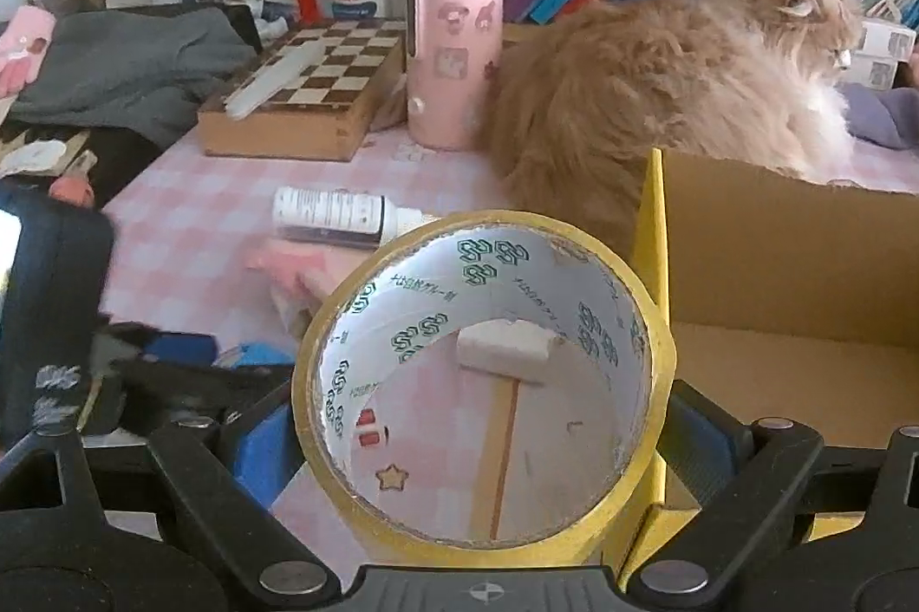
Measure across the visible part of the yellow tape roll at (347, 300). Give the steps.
Actual span ≈ 7.0 cm
Edge pixels: (291, 389), (670, 389)
Apparent span = 670 − 291 = 379 px
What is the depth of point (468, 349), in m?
0.35
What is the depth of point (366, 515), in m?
0.10
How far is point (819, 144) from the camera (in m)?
0.47
